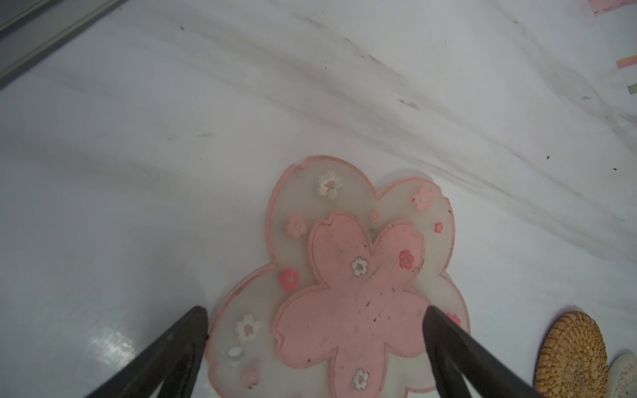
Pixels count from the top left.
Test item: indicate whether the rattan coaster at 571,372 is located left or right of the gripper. Right
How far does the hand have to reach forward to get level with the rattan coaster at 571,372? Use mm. About 42 mm
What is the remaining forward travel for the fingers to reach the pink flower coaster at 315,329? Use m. About 0.012 m
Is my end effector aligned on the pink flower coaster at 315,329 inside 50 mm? Yes
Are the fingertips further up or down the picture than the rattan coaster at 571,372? Up
